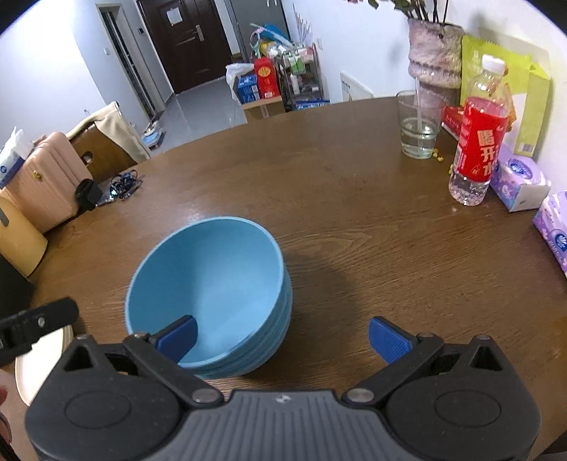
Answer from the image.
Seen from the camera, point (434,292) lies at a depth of 0.264m.
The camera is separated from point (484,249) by 0.276m.
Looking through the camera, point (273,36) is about 1.788m away.
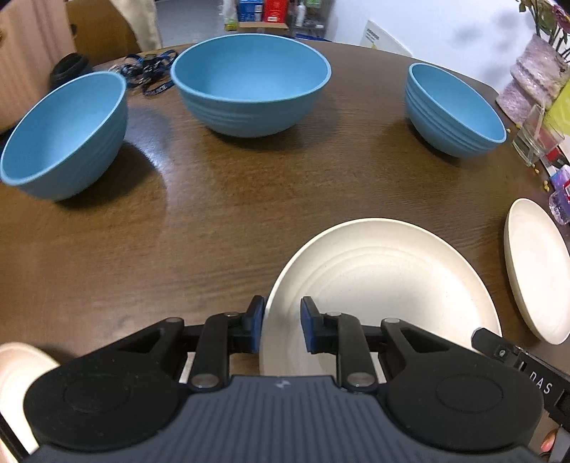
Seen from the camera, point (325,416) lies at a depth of 0.048m.
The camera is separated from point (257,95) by 0.273m.
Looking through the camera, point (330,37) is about 1.436m away.
